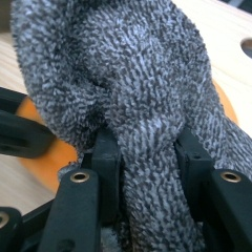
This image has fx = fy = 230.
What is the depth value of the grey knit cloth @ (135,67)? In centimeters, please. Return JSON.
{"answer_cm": 7.6}
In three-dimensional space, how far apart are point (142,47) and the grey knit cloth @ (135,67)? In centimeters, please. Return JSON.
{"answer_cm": 0.8}
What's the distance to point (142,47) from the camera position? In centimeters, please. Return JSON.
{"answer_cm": 7.8}
